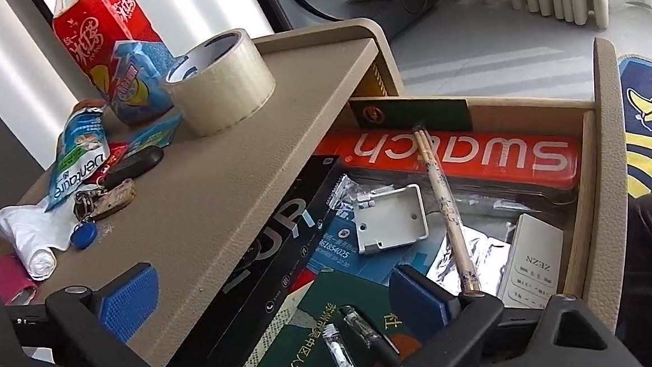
Q: Is the tape roll too wide for the robot's fingers, which open to 4.6 inches? True or false?
A: False.
Q: What horizontal direction, left or right, takes the tape roll to the red bottle in this picture?
A: left
Q: Which way, left or right, should the tape roll be dragged across the image to reach the white cloth seen at [33, 230]?
A: left
Q: Tell me whether the white cloth seen at [33, 230] needs to go down or up in the image to reach the red bottle.
A: up
Q: Tell me if the red bottle is up or down from the tape roll in this photo.
A: up
